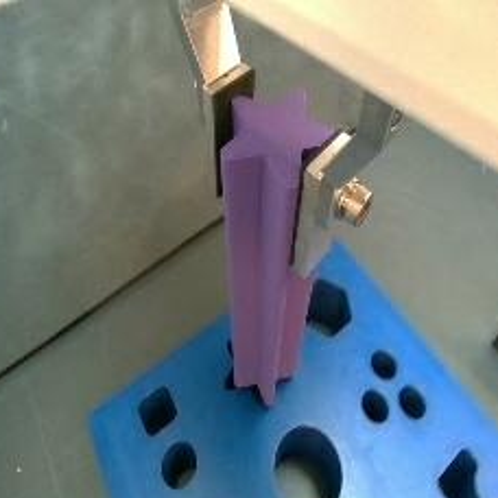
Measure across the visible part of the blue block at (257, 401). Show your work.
Real span ≈ 25.6 cm
Opposite edges: (105, 401), (475, 401)
Span in pixels = 475 - 105 = 370 px
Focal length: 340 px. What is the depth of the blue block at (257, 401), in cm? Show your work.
Distance from the camera = focal length * real span / span in pixels = 340 * 25.6 / 370 = 23.5 cm
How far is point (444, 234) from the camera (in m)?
0.374
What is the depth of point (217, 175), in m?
0.147
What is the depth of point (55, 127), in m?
0.303
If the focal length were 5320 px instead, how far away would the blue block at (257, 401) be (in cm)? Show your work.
Distance from the camera = focal length * real span / span in pixels = 5320 * 25.6 / 370 = 368.1 cm
